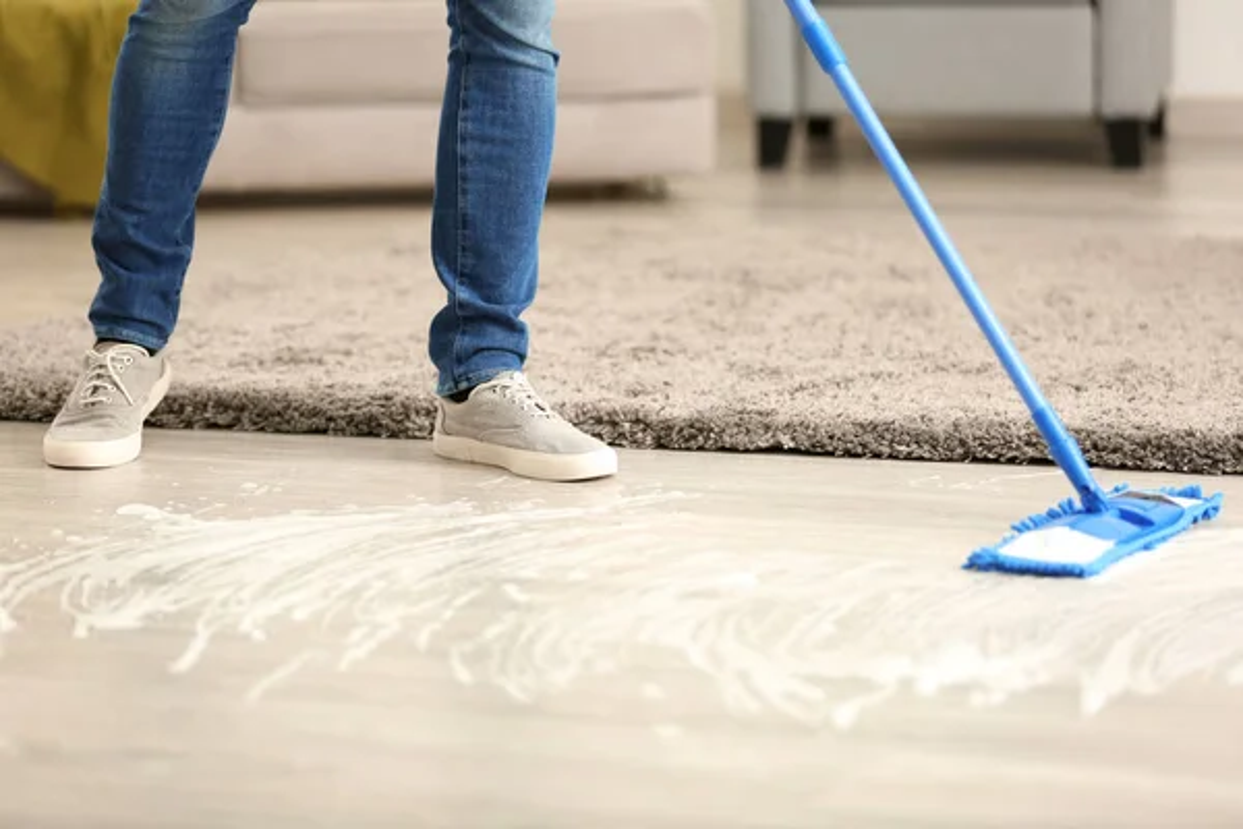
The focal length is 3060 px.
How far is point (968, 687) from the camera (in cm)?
335.3
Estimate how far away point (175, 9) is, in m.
4.165
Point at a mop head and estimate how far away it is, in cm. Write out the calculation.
Position in the image: (1096, 533)
Edge pixels: (966, 568), (1221, 500)
Size in pixels = √((1221 − 966)² + (568 − 500)²) = 264 px
Real size ≈ 32.5 cm
Distance from the camera = focal length × real size ÷ size in pixels = 3060 × 32.5 ÷ 264 = 376.7 cm
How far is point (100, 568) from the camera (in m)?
3.767
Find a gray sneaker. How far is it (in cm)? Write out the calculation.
Position in the image: (518, 434)
Edge pixels: (438, 411), (616, 465)
Size in pixels = √((616 − 438)² + (465 − 411)²) = 186 px
Real size ≈ 25.7 cm
Distance from the camera = focal length × real size ÷ size in pixels = 3060 × 25.7 ÷ 186 = 422.8 cm
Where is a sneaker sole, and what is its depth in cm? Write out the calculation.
Position in the image: (529, 459)
Edge pixels: (431, 446), (616, 471)
Size in pixels = √((616 − 431)² + (471 − 446)²) = 187 px
Real size ≈ 25.5 cm
Distance from the camera = focal length × real size ÷ size in pixels = 3060 × 25.5 ÷ 187 = 417.3 cm
